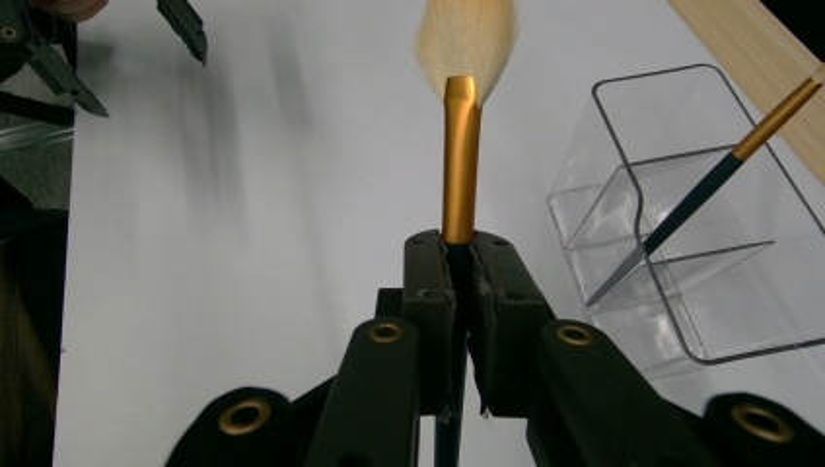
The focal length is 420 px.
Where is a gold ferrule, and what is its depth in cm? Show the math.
Pixel: (462, 111)
Opposite edges: (459, 242), (462, 77)
Apparent span = sqrt((462 - 459)^2 + (242 - 77)^2) = 165 px
Real span: about 3.6 cm
Depth = focal length * real span / apparent span = 420 * 3.6 / 165 = 9.2 cm
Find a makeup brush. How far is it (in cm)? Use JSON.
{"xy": [777, 117], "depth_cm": 17.0}
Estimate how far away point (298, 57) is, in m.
0.362
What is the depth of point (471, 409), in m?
0.235
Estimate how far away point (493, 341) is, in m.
0.075
